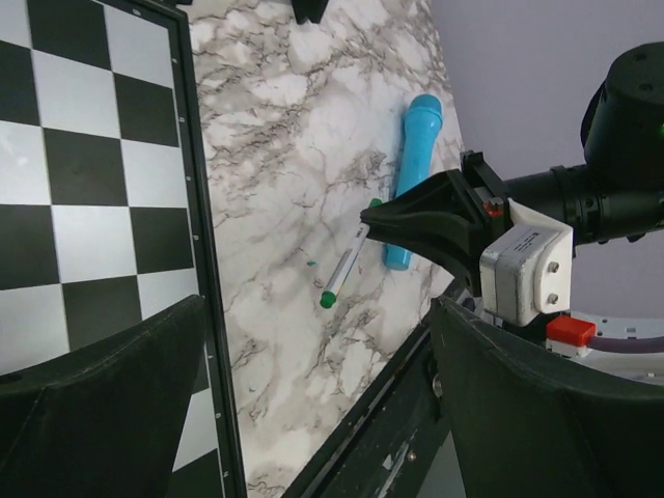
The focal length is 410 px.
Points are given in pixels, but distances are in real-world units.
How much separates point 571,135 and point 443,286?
0.349 metres

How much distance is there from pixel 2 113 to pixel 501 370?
0.212 meters

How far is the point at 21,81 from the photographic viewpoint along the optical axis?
176 millimetres

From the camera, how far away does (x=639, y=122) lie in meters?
0.214

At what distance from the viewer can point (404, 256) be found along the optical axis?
1.450 ft

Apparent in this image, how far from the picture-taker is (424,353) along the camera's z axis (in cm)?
51.0

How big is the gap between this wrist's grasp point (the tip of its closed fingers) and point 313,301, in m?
0.203

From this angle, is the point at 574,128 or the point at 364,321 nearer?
the point at 364,321

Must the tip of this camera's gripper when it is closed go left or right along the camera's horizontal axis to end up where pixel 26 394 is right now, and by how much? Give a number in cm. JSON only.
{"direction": "left", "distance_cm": 4.1}

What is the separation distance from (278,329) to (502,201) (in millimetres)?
185

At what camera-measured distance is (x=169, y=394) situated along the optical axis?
0.377 feet

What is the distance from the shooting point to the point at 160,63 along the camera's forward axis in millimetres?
232

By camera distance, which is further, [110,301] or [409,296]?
[409,296]

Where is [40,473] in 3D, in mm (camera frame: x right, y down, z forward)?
(-48, 36, 66)

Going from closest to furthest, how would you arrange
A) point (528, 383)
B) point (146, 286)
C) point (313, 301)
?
point (528, 383), point (146, 286), point (313, 301)

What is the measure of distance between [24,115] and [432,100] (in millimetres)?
442

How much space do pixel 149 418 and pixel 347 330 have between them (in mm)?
292

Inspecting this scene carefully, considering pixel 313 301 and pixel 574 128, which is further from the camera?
pixel 574 128

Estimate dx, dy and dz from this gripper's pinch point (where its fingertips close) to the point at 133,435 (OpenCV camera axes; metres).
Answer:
(-0.041, 0.024, -0.055)

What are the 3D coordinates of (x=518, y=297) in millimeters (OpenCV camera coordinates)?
(91, 21, 200)

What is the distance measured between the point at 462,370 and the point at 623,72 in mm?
210

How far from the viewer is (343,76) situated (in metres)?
0.426

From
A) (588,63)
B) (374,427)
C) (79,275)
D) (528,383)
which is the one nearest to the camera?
(528,383)

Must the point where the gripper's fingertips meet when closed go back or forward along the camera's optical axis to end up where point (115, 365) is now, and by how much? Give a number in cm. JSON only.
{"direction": "back", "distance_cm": 6.3}

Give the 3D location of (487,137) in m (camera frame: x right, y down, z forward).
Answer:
(0.277, -0.212, 0.733)

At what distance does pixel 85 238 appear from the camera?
0.625 feet

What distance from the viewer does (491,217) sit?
24.7cm
